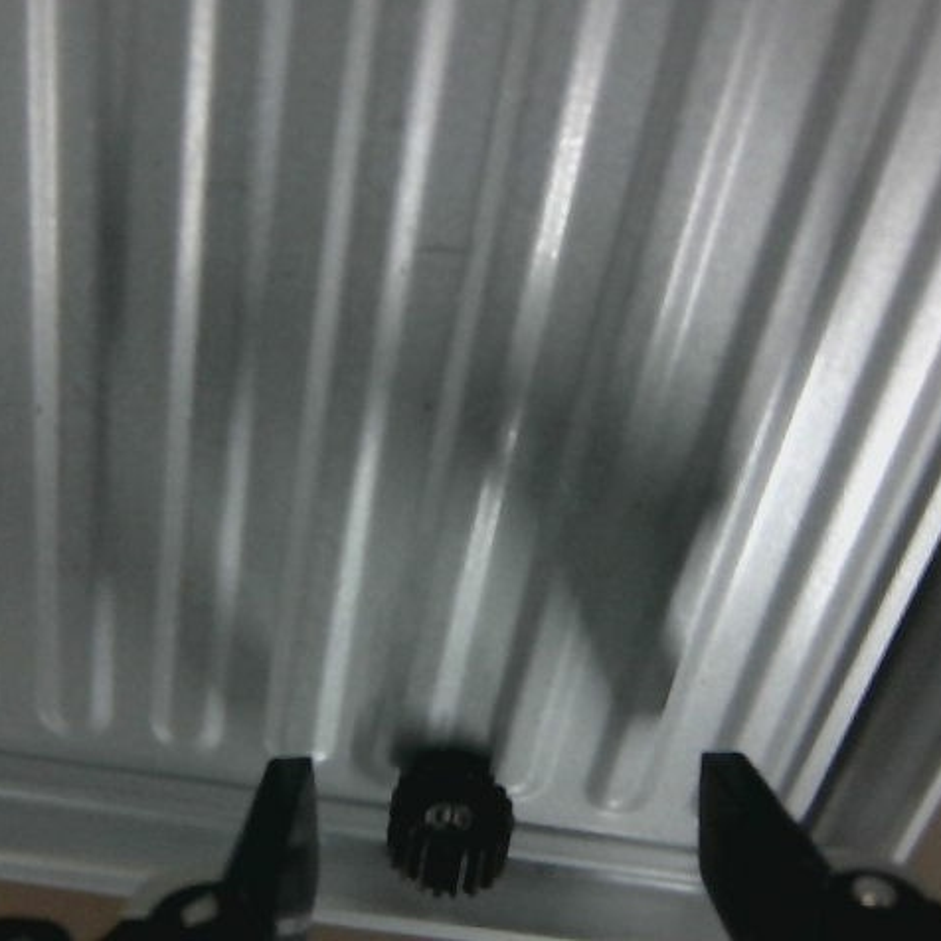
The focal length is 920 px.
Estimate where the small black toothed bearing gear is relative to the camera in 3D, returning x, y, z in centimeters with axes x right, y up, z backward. (0.2, -6.0, -16.1)
